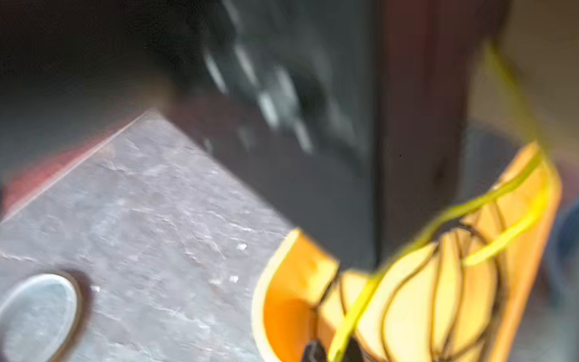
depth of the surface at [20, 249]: 49.3 centimeters
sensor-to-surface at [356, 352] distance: 9.2 centimeters
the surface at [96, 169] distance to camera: 52.9 centimeters
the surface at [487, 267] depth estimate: 36.0 centimeters
